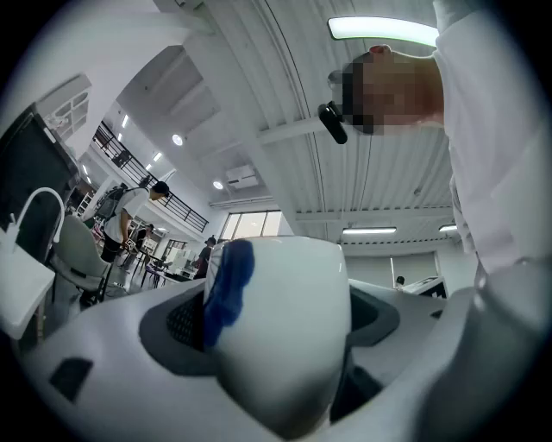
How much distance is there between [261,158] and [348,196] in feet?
5.392

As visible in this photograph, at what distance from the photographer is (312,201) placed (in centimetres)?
250.4

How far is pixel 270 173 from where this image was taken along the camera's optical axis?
69.83 inches

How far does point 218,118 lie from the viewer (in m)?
3.749

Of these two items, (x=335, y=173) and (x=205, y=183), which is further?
(x=205, y=183)

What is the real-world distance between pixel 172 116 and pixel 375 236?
8.256m

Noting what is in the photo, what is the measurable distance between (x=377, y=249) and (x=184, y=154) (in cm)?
869.3

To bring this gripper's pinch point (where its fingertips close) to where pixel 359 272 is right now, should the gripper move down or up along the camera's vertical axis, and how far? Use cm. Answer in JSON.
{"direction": "down", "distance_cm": 161.6}

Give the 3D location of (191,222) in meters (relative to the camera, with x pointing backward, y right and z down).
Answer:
(-6.348, -4.565, 0.170)

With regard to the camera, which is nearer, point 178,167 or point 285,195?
point 285,195

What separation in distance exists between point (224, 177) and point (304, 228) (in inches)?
190.88

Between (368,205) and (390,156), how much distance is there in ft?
3.497

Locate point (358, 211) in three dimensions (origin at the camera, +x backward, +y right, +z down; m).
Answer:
(-2.360, 1.675, -0.146)

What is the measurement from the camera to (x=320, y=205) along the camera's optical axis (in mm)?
2559

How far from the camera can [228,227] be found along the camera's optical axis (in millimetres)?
6771

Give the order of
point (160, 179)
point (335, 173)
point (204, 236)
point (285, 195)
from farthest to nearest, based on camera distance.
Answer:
point (204, 236), point (160, 179), point (285, 195), point (335, 173)

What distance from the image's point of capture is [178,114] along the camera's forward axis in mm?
3479

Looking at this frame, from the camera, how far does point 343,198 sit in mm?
2169

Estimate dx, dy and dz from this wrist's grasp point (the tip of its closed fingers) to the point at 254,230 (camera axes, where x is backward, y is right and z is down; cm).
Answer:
(-596.6, -101.1, 50.4)

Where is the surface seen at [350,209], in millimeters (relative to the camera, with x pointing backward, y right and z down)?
(-2411, 1523, -199)

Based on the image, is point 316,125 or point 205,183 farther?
point 205,183

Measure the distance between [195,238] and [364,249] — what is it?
767.4cm

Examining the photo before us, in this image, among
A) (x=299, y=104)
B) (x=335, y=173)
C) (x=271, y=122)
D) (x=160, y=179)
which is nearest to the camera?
(x=299, y=104)

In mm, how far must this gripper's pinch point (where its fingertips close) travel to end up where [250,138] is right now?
1637

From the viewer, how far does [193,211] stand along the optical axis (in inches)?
252.54

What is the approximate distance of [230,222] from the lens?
692.3cm

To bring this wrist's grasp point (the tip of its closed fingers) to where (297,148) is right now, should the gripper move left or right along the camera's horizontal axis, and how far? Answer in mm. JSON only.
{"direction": "right", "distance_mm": 302}
